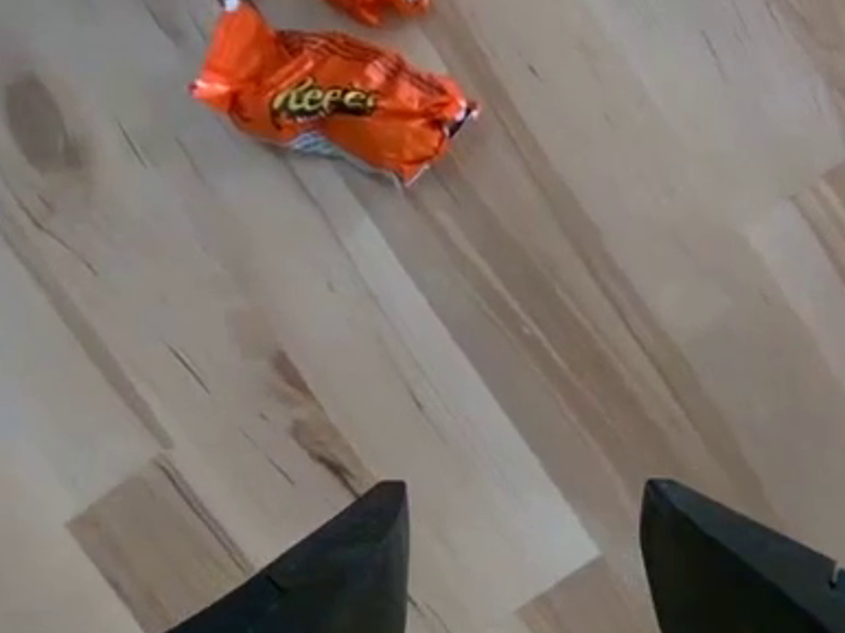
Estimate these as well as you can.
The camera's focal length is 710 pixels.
Exercise: find the lateral displacement from the fingertips to the orange-red candy seen at (320, 93). A rough figure will do. Use a full sentence.
The lateral offset of the orange-red candy seen at (320, 93) from the gripper fingertips is 0.05 meters to the left.
How much does the wrist need to advance for the fingertips to be even with the orange-red candy seen at (320, 93)? A rough figure will do. Use a full sentence.
Depth-wise, along the approach, the orange-red candy seen at (320, 93) lies in front of the fingers by 0.11 meters.
